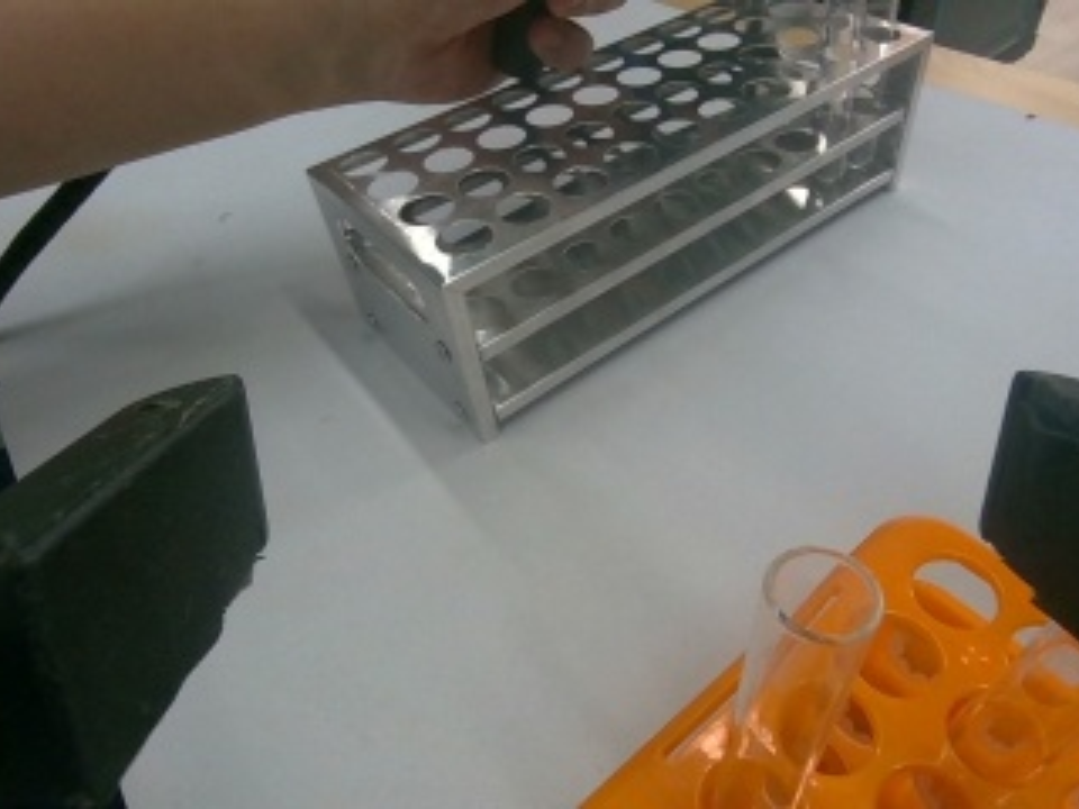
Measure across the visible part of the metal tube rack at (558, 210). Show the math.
True span ≈ 25.9 cm
Edge pixels: (367, 316), (917, 85)
Apparent span = √((917 − 367)² + (316 − 85)²) = 597 px
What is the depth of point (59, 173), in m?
0.278
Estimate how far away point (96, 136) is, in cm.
26.8
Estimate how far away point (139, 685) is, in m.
0.065
